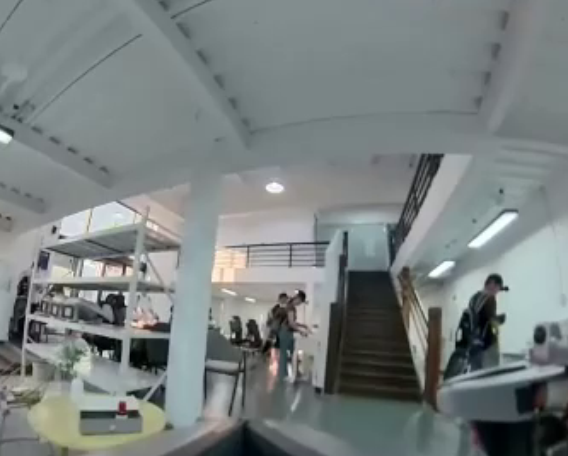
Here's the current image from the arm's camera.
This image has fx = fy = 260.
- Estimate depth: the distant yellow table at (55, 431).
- roughly 0.481 m
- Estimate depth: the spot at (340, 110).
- roughly 2.186 m
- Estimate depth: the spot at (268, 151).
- roughly 2.330 m
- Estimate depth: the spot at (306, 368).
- roughly 3.941 m
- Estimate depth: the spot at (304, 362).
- roughly 3.987 m
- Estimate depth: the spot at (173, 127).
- roughly 2.308 m
